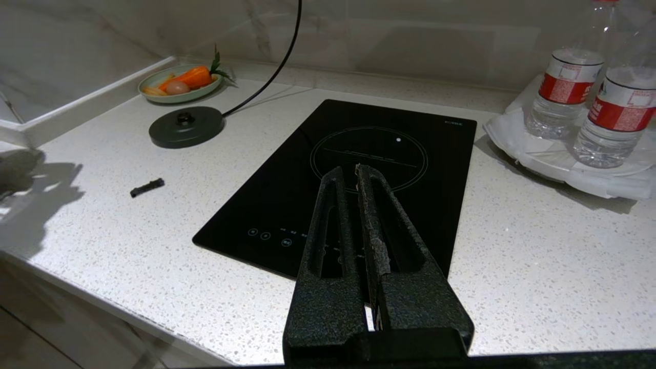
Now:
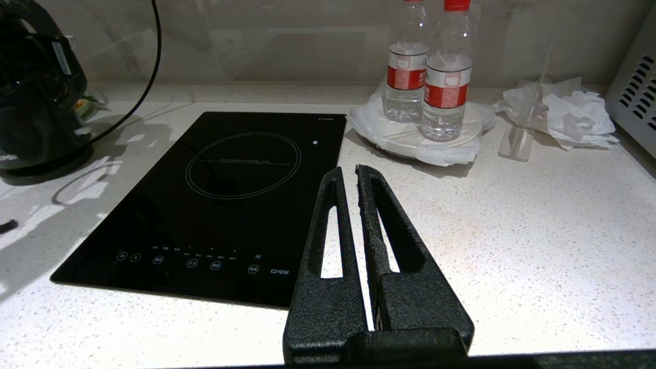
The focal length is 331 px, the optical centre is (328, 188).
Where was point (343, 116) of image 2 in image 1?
[474, 122]
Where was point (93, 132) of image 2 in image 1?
[223, 107]
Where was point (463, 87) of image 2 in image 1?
[651, 109]
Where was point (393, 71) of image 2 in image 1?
[552, 81]
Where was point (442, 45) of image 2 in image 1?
[636, 56]
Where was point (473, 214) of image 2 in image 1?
[641, 262]
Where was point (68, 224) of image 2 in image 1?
[204, 191]
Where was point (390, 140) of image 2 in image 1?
[536, 157]
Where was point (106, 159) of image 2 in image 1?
[235, 133]
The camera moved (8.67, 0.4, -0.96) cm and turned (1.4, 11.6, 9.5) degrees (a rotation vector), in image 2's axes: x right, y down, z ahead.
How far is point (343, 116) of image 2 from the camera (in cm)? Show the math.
Match in image 1: (474, 122)
Lens distortion: small
With the camera's turn undone = (474, 122) rotated by (-1.4, -11.6, -9.5) degrees = (388, 118)
Parallax in x = 388 − 343 = 45 px
Pixels from centre = 388 − 328 = 60 px
Depth = (focal length × move right − pixels from centre × move ahead) / parallax = (331 × 8.67 − 60 × (-0.96)) / 45 = (2869.77 − (-57.6)) / 45 = 2927.37 / 45 = 65.1 cm
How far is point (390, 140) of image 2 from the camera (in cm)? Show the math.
Match in image 1: (536, 157)
Lens distortion: small
With the camera's turn undone = (536, 157) rotated by (-1.4, -11.6, -9.5) degrees = (446, 142)
Parallax in x = 446 − 390 = 56 px
Pixels from centre = 446 − 328 = 118 px
Depth = (focal length × move right − pixels from centre × move ahead) / parallax = (331 × 8.67 − 118 × (-0.96)) / 56 = (2869.77 − (-113.28)) / 56 = 2983.05 / 56 = 53.3 cm
